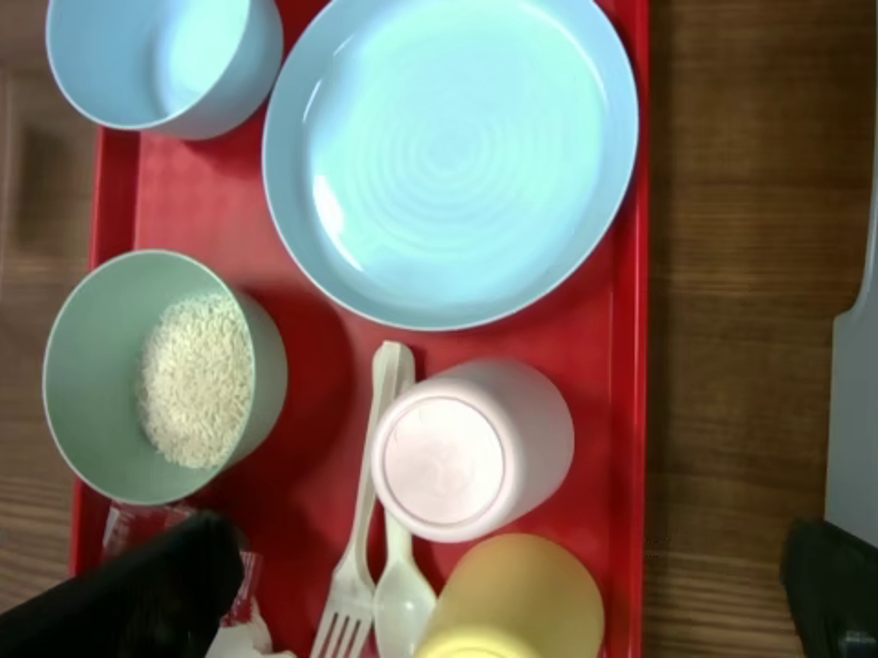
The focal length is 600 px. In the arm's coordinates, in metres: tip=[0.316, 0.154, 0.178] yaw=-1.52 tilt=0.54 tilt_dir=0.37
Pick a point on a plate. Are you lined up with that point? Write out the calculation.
Plate: pixel (452, 125)
Where the gripper would land: (586, 434)
Offset right in the picture ≈ -0.065 m
Offset up in the picture ≈ 0.154 m
Picture right, in the arm's axes = (cos(yaw), sin(yaw)) = (cos(-1.52), sin(-1.52)) = (0.051, -0.999)
Picture up, in the arm's axes = (-sin(yaw), cos(yaw)) = (0.999, 0.051)
Move = offset right × picture right + offset up × picture up = -0.065 × (0.051, -0.999) + 0.154 × (0.999, 0.051) = (0.151, 0.073) m
Goal = tip + move = (0.316, 0.154) + (0.151, 0.073) = (0.467, 0.227) m
Distance to move = √(0.151² + 0.073²) = 0.168 m
Lined up (within 0.02 m)? 0.168 ≥ 0.02, so no
